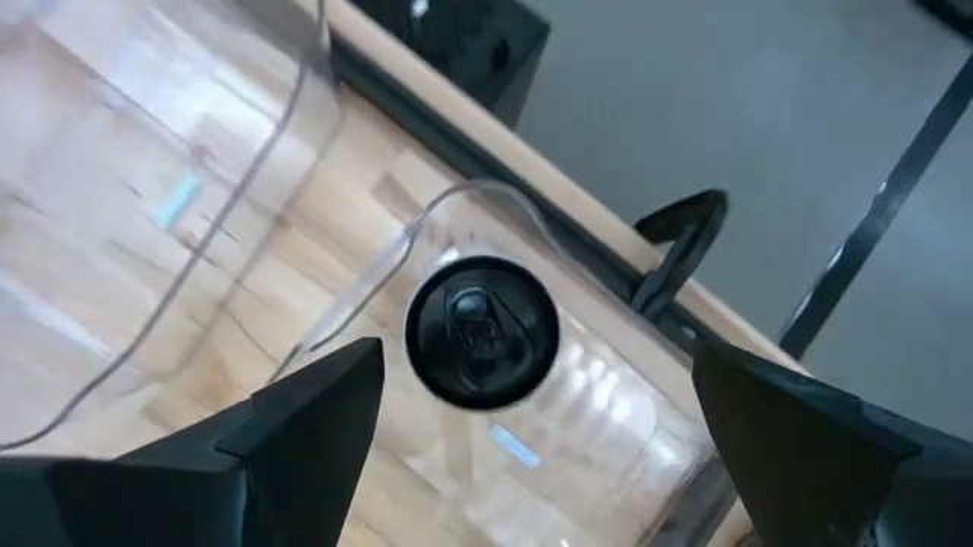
how far in front of the tool tip is the silver-grey can, along the approach
[mm] -> 59 millimeters
The silver-grey can sideways from the fingers: how far, in mm? -> Left: 15 millimeters
